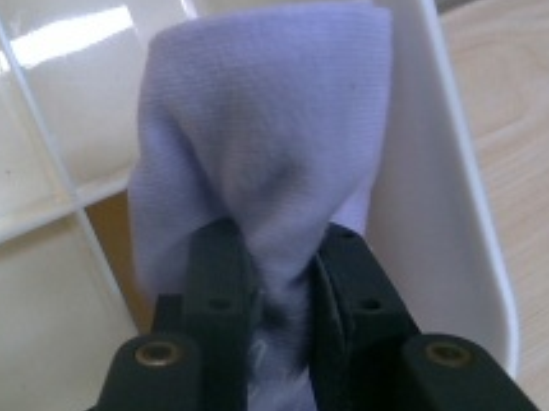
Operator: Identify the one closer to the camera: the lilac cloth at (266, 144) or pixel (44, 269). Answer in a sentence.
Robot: Of the lilac cloth at (266, 144) and pixel (44, 269), nearest the camera position is the lilac cloth at (266, 144).
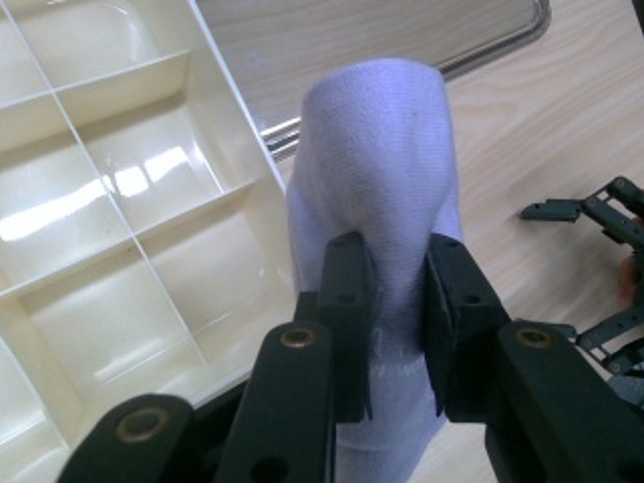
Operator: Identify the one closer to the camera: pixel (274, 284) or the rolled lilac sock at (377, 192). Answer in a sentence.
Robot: Of pixel (274, 284) and the rolled lilac sock at (377, 192), nearest the camera position is the rolled lilac sock at (377, 192).
